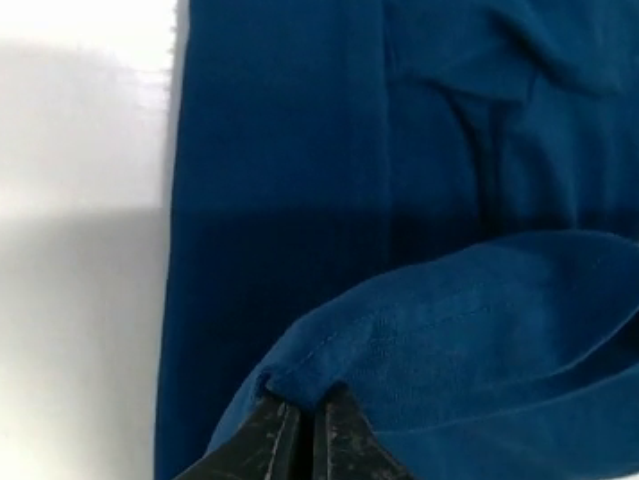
[request] Along the viewing direction, how far away is the point at (521, 102)? Round it.
[reply] Approximately 27 cm.
[request] Which of the point at (403, 128) and the point at (518, 382) is at the greater distance from the camera?
[reply] Farther: the point at (403, 128)
[request] From this vantage point, how far off is the point at (104, 17)? Round it.
[reply] The depth is 21 cm.
[request] The point at (620, 133) — depth? Round it.
[reply] I'd estimate 30 cm.
[request] Work out how far the point at (419, 192) is from the camera's viewpoint. Round it.
[reply] The point at (419, 192) sits about 27 cm away.
[request] What's the distance from my viewpoint to the point at (11, 38)? Round it.
[reply] Looks like 20 cm.
[request] Say how far the point at (620, 133) is from the point at (419, 192). Round it.
[reply] Just about 10 cm.
